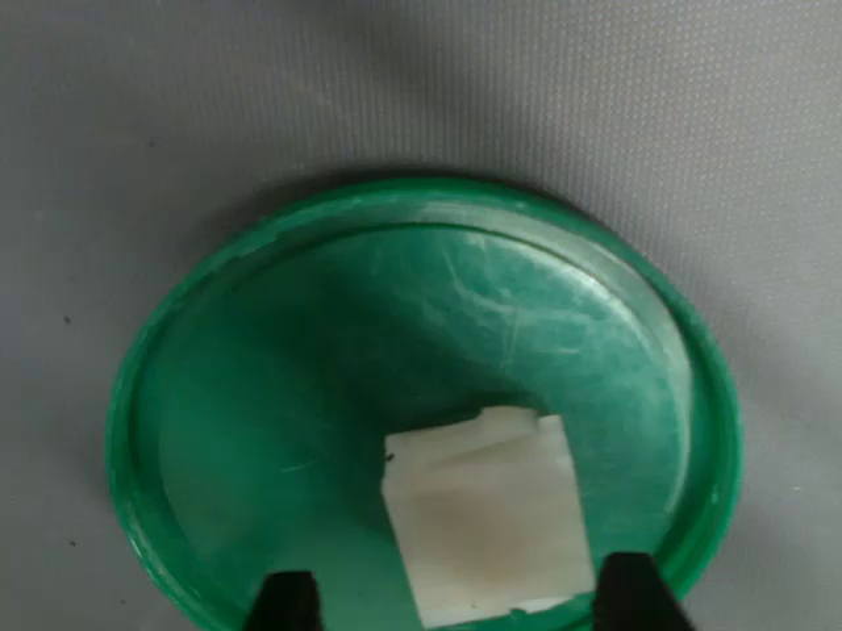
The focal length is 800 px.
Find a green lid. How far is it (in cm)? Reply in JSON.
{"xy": [394, 329], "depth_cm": 11.0}
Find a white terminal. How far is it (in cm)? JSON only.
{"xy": [483, 519], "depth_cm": 11.3}
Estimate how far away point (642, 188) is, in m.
0.105
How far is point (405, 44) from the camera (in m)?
0.097
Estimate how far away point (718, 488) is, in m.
0.120
